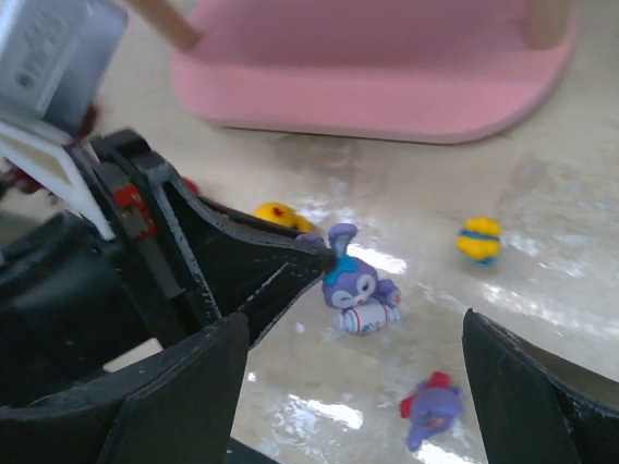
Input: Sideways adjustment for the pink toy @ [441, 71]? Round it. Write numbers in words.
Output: Seven centimetres to the right
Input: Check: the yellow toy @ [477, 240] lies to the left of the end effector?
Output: Nope
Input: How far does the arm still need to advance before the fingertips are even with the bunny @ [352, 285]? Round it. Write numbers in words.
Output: Seven centimetres
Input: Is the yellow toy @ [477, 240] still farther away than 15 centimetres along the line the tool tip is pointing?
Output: Nope
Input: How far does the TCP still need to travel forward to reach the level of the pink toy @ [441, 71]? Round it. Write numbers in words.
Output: Twenty-six centimetres
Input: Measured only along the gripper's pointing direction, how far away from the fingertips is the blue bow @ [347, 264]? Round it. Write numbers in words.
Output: Eight centimetres
